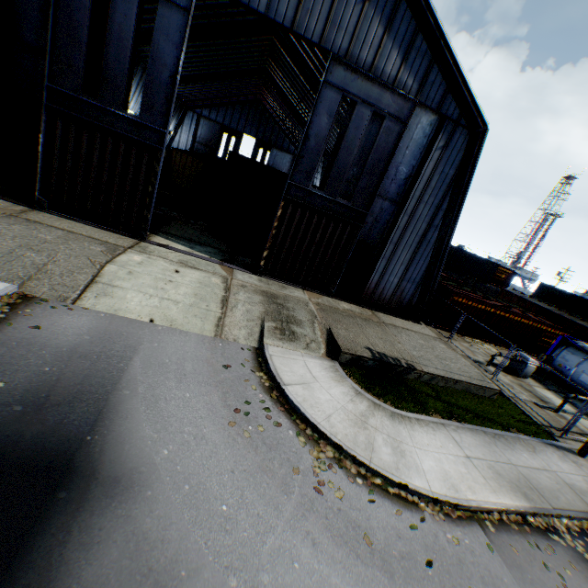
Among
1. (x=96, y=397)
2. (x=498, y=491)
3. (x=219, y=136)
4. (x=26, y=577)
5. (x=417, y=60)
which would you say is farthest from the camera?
(x=219, y=136)

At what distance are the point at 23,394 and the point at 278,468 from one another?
5435mm

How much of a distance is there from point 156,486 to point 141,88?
40.5 metres

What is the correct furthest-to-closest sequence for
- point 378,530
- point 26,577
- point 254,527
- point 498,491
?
point 498,491 > point 378,530 > point 254,527 > point 26,577

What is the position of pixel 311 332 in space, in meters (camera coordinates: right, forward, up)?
(0.75, 12.31, -1.60)

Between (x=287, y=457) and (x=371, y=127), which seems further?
(x=371, y=127)

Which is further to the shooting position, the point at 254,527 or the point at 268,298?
the point at 268,298

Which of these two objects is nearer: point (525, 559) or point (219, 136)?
point (525, 559)

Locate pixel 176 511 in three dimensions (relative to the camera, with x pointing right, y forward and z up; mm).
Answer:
(-1994, 5004, -3698)

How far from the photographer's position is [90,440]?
5.55 metres

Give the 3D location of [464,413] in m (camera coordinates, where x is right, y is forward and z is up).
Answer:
(6.60, 11.39, -4.65)

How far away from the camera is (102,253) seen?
37.7 ft

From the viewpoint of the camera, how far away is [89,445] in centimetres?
547

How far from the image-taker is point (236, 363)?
9.35m

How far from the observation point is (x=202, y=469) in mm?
5816

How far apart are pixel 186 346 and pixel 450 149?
15.8 metres

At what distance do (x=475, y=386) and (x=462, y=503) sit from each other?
7.25m

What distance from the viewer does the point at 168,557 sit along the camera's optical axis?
4.41 metres

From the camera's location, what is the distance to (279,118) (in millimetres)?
50844

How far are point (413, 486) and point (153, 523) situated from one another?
18.9 feet

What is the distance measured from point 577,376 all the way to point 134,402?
81.4 ft

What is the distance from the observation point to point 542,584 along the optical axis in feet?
20.4

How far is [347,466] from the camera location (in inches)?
283
